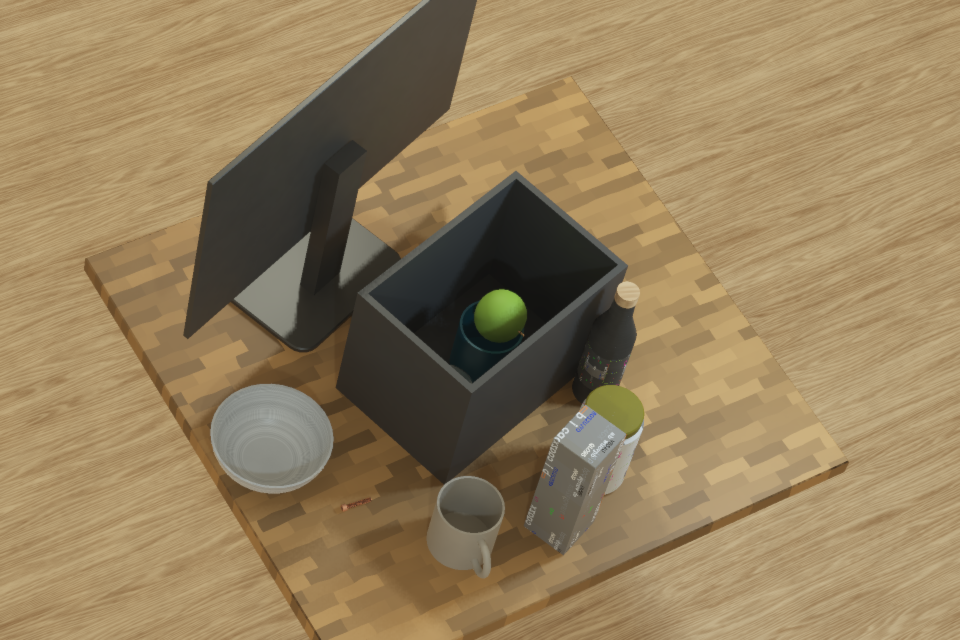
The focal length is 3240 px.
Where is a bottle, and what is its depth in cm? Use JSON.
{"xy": [608, 344], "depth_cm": 420.2}
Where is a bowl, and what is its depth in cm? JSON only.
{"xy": [271, 438], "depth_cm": 420.3}
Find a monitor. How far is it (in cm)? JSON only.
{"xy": [312, 179], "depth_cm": 412.6}
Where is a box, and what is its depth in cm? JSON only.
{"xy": [574, 479], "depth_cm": 405.1}
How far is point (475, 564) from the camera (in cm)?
412.1
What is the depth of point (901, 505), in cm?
523.6
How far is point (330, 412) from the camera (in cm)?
424.6
